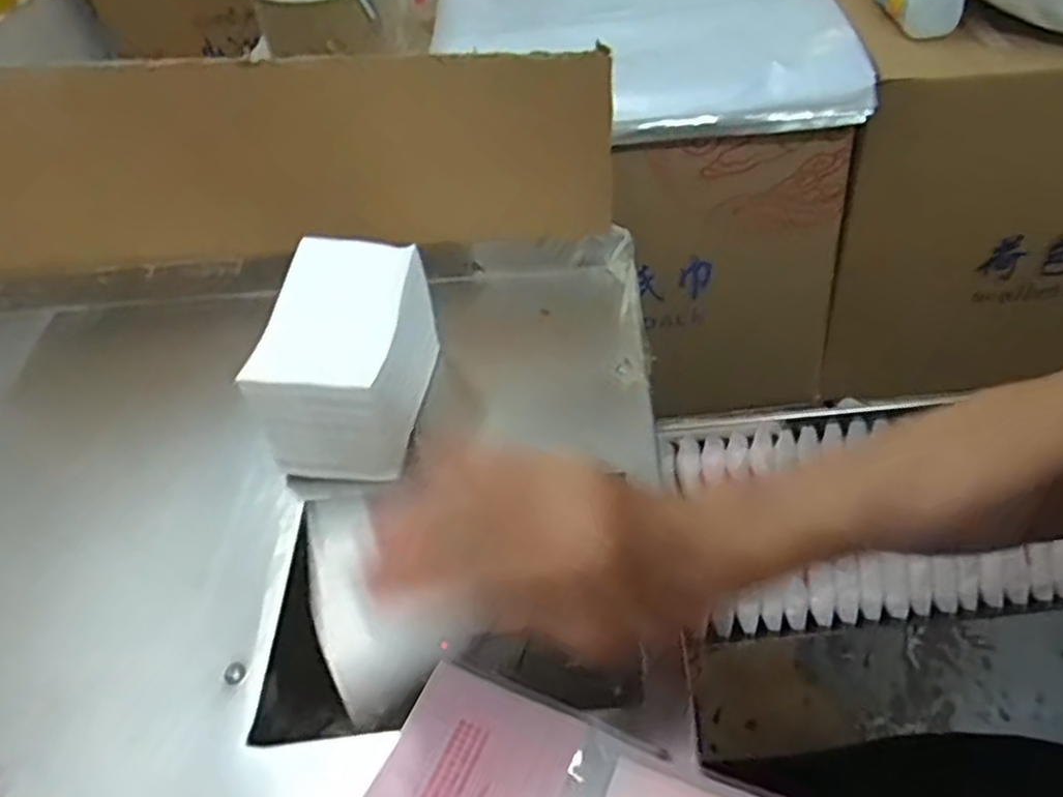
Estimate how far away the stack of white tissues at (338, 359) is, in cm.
44.5
